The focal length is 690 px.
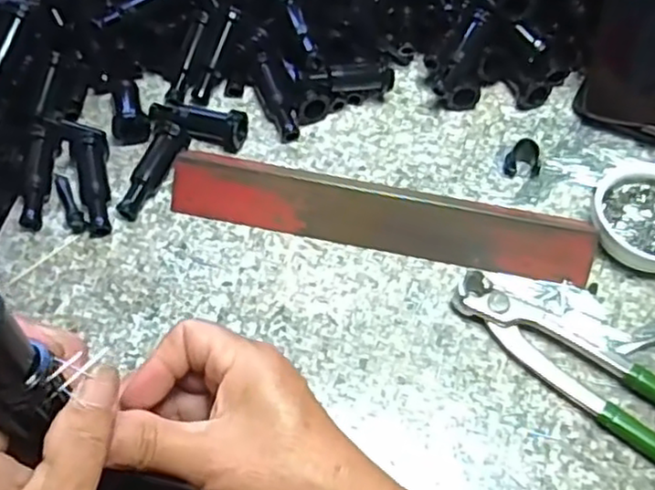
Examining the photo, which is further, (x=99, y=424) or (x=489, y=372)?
(x=489, y=372)

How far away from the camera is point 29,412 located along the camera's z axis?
0.765ft

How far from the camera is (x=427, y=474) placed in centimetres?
35.4

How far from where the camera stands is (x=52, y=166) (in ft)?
1.48

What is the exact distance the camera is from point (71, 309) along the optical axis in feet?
1.32

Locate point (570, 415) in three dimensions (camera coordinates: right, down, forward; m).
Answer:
(0.134, 0.094, 0.371)

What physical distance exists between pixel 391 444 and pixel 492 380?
0.07 meters

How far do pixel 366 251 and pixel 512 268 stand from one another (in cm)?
8.9

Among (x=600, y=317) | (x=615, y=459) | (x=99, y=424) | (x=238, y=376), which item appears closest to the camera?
(x=99, y=424)

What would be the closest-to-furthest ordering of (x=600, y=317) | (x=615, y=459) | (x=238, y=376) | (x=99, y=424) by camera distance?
1. (x=99, y=424)
2. (x=238, y=376)
3. (x=615, y=459)
4. (x=600, y=317)

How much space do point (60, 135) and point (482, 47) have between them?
0.961ft

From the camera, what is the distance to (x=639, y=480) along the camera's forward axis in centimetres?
35.3

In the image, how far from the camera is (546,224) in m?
0.41

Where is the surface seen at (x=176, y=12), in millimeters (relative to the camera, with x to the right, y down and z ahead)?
(-107, -166, 497)

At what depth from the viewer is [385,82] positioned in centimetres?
47.4

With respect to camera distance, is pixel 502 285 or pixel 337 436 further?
pixel 502 285

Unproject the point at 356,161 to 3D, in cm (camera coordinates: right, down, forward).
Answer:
(2.0, -5.7, 46.7)

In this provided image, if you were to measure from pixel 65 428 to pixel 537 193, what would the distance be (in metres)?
0.33

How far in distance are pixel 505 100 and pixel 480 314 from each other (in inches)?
7.30

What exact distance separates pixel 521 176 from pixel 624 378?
0.15 m

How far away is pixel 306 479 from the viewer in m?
0.26

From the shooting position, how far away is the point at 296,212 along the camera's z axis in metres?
0.43

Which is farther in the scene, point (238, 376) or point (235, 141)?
point (235, 141)
